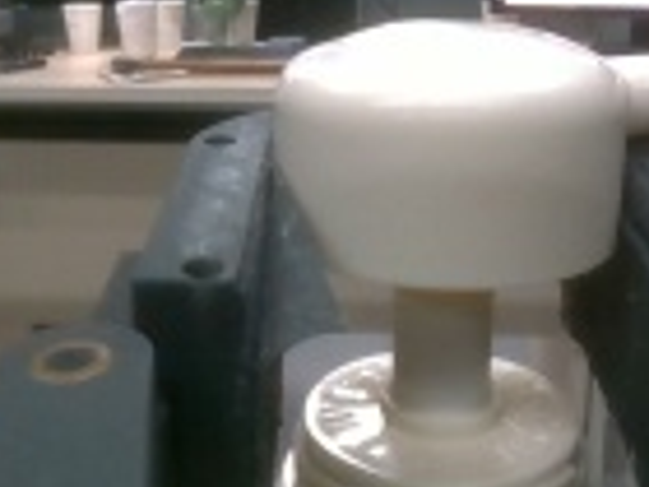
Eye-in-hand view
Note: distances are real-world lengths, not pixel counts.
1. Compute the norm of the vector from the point at (400, 132) to the point at (336, 30). A rough figure will do. Write numbers in words.
one hundred ninety-eight centimetres
2. How far away from the viewer does the point at (30, 303) sit? A rough figure will do. Write numbers in words.
one hundred seventy-three centimetres
3. Depth of the point at (187, 289) from the viewer? A rough figure will do. Write numbers in words.
seven centimetres
4. Between the point at (493, 127) and the point at (224, 99), what's closest to the camera?
the point at (493, 127)
